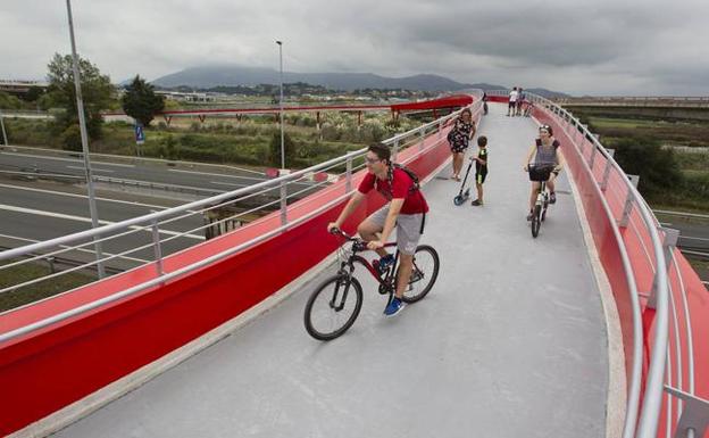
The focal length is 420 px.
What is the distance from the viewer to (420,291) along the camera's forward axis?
18.1 feet

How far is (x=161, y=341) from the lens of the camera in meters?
4.06

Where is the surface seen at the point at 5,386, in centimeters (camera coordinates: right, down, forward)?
(-252, 120, 304)

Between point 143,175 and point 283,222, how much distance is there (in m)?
37.2

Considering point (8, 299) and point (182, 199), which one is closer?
point (8, 299)

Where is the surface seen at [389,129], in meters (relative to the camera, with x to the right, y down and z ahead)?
(4.54, -11.75, 55.31)

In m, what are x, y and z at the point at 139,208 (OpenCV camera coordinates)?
(-14.23, -0.68, 27.92)

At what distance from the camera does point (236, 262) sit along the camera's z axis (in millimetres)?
4680

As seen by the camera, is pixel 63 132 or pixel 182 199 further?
pixel 63 132

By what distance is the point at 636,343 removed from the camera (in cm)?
317

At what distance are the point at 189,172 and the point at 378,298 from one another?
38.3 meters

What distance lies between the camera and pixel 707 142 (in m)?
73.3

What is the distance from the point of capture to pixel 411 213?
15.1 feet

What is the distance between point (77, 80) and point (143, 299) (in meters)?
17.2

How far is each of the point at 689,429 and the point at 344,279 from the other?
120 inches

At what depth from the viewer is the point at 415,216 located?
4.61 meters

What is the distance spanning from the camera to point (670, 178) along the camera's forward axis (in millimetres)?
47125

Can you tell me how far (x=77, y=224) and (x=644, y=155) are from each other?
182ft

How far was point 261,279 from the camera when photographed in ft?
16.8

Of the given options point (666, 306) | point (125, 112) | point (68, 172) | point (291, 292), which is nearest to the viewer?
point (666, 306)

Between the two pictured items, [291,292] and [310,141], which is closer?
[291,292]

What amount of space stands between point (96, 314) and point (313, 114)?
76763 millimetres

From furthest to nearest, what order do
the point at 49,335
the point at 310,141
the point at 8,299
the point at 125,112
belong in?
the point at 125,112, the point at 310,141, the point at 8,299, the point at 49,335
